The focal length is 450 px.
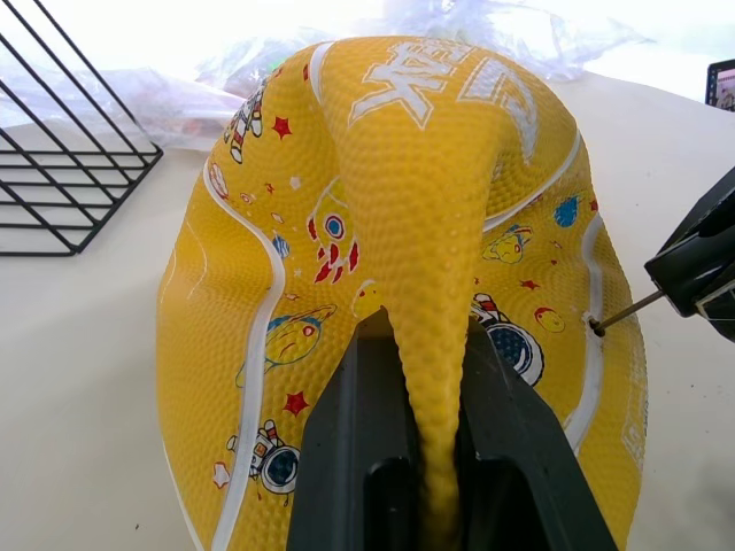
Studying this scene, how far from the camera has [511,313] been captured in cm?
11.7

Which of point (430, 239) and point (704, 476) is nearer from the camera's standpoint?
point (430, 239)

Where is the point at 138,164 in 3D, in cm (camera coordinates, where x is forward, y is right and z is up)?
(37.2, -18.9, 9.2)

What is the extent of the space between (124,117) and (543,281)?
0.42 metres

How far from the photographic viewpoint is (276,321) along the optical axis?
0.12 meters

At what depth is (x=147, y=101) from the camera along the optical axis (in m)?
0.41

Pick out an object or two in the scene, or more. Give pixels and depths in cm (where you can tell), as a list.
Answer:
- flat ball (402, 230): 6.5 cm
- needle (626, 311)

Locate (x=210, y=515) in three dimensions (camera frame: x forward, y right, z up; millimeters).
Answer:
(97, -34, -52)

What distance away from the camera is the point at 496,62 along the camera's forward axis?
0.10m

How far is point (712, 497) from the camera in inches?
7.24

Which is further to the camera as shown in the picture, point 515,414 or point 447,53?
point 447,53

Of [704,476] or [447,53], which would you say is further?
[704,476]

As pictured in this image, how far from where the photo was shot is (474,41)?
1.861 ft

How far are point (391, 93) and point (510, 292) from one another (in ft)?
0.22

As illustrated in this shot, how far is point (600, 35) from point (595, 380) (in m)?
0.67

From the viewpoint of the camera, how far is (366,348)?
0.07 metres

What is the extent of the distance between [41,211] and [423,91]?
0.34m

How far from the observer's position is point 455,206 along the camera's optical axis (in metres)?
0.06
